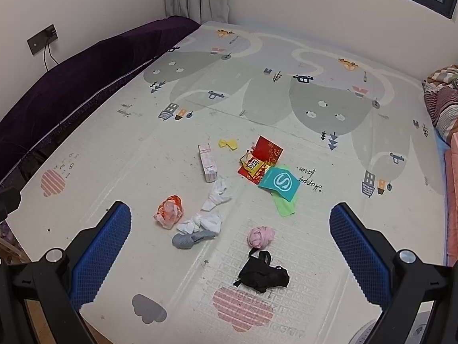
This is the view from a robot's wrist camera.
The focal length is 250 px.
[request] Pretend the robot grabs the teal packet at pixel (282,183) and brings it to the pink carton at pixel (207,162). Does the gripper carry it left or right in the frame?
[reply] left
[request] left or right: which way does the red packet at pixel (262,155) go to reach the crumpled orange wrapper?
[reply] left
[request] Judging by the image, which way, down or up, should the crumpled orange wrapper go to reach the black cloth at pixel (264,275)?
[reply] down
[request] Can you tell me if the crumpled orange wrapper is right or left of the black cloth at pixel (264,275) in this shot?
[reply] left
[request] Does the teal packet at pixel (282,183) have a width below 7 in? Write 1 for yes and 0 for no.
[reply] 1
